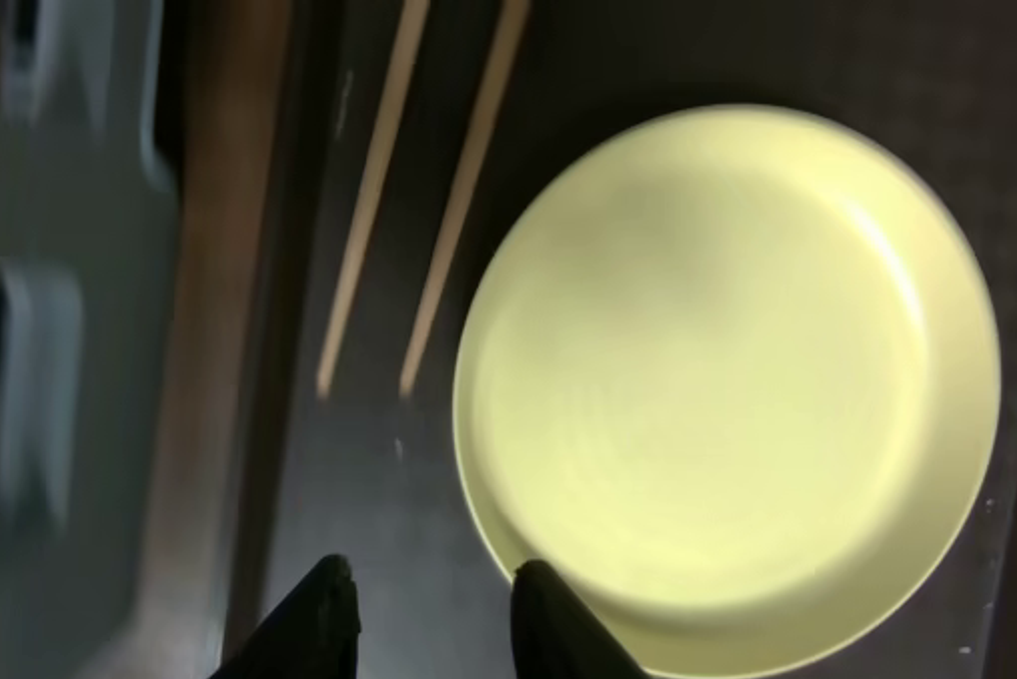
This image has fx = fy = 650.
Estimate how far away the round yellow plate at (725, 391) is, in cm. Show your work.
Actual size: about 19.2 cm
Opposite edges: (510, 232), (952, 540)
Size in pixels = sqrt((952 - 510)^2 + (540 - 232)^2) = 539 px
Distance = focal length * actual size / size in pixels = 650 * 19.2 / 539 = 23.2 cm
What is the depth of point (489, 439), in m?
0.219
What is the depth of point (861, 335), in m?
0.229
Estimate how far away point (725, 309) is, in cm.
22.3
